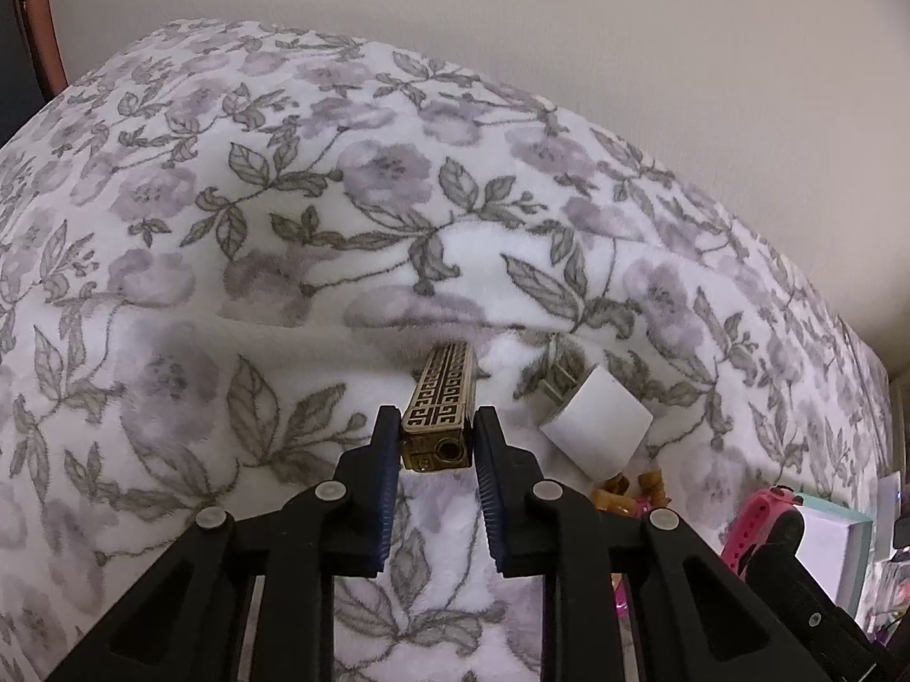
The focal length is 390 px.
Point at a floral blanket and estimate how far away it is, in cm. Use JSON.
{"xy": [182, 293], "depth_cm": 18.3}
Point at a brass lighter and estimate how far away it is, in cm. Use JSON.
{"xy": [435, 419], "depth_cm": 11.3}
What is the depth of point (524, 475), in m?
0.088
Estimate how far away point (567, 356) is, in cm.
19.4
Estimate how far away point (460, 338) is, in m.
0.191
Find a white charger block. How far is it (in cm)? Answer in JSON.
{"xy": [598, 424], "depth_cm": 16.2}
